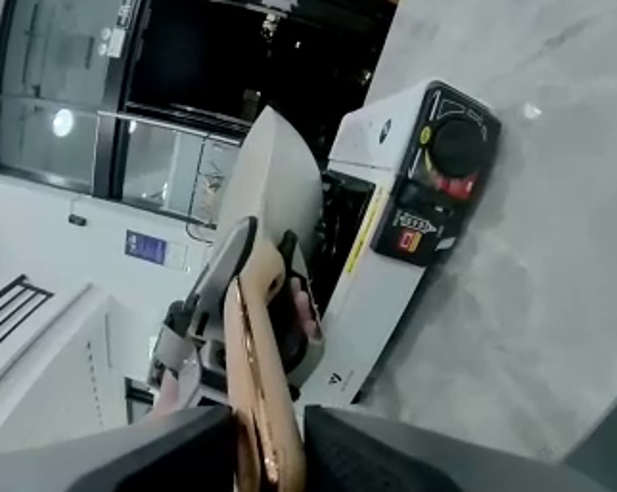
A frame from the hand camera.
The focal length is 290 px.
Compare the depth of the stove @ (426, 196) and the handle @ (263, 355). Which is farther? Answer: The stove is more distant.
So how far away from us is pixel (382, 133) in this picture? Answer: 26.0 cm from the camera.
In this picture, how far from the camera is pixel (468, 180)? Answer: Close to 21.5 cm.
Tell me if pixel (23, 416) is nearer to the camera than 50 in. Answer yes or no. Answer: No.
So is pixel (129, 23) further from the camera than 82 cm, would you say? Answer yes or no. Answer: Yes.
